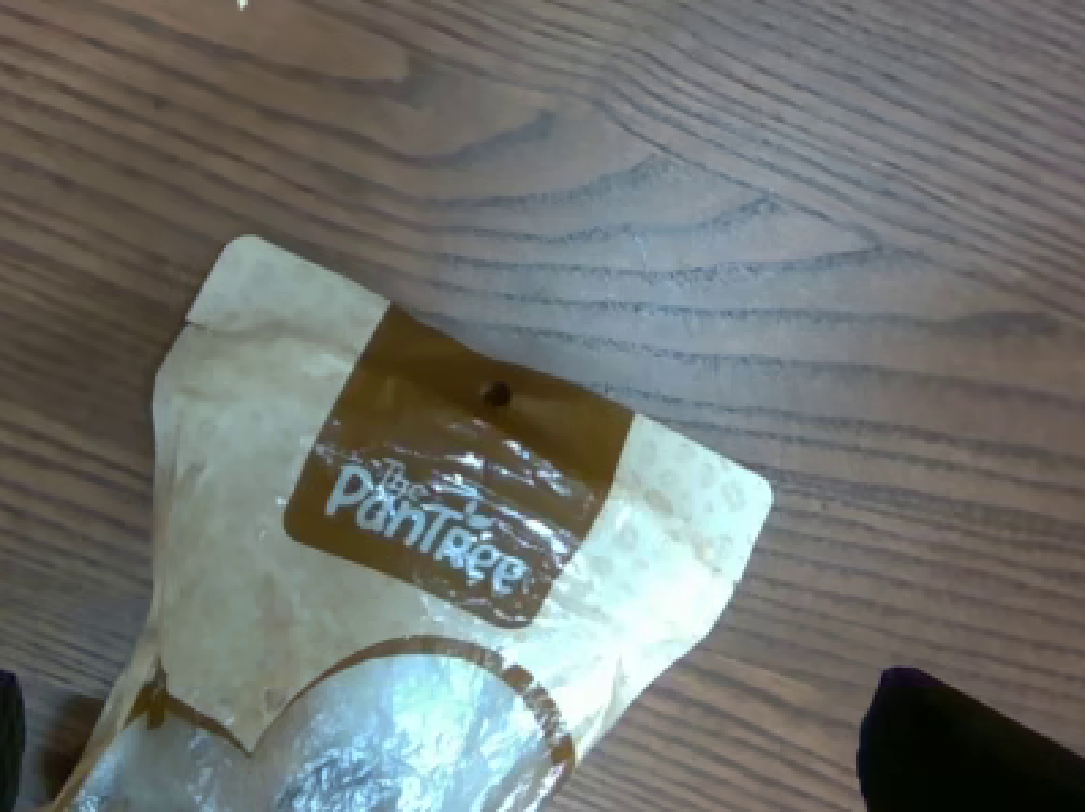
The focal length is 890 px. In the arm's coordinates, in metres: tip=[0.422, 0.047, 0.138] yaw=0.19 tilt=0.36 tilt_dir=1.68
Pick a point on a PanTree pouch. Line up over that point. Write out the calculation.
PanTree pouch: at (451, 543)
Spot straight below the gripper: (417, 486)
Error right in the picture ~ 0.008 m
Error up in the picture ~ -0.015 m
Picture right, in the arm's axes = (cos(yaw), sin(yaw)) = (cos(0.19), sin(0.19)) = (0.982, 0.189)
Picture up, in the arm's axes = (-sin(yaw), cos(yaw)) = (-0.189, 0.982)
Move = error right * picture right + error up * picture up = 0.008 * (0.982, 0.189) + (-0.015) * (-0.189, 0.982) = (0.011, -0.013) m
Target = tip + move = (0.422, 0.047) + (0.011, -0.013) = (0.433, 0.034) m
Distance to move = sqrt(0.011**2 + (-0.013)**2) = 0.017 m
Lined up before the move (within 0.02 m)? 0.017 < 0.02, so yes
